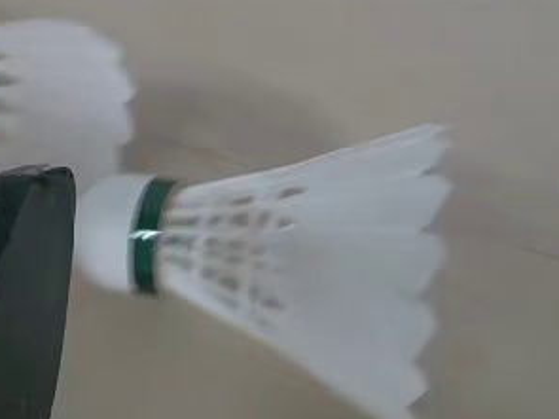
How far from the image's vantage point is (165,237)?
169 millimetres

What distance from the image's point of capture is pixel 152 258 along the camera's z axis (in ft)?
0.55

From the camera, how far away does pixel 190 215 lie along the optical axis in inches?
6.79

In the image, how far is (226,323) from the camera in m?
0.17

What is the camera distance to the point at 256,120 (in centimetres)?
21.1

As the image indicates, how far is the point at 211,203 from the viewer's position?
6.86 inches

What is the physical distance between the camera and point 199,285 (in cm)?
16.8

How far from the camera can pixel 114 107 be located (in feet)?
0.59

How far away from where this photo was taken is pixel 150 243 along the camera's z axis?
6.61 inches
